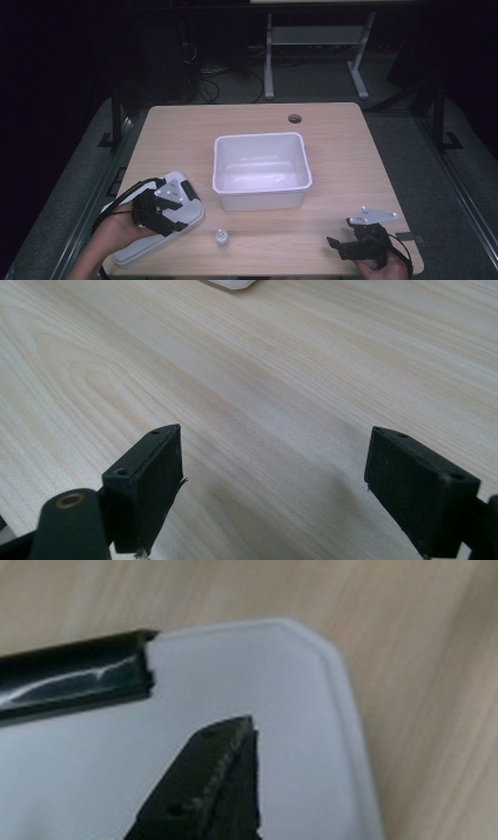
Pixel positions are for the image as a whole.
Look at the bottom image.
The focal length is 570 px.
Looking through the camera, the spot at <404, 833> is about 7.0 inches away.
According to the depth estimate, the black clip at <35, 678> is 7.0 inches from the camera.
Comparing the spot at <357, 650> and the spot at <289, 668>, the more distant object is the spot at <357, 650>.
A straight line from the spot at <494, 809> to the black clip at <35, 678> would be 5.7 inches long.
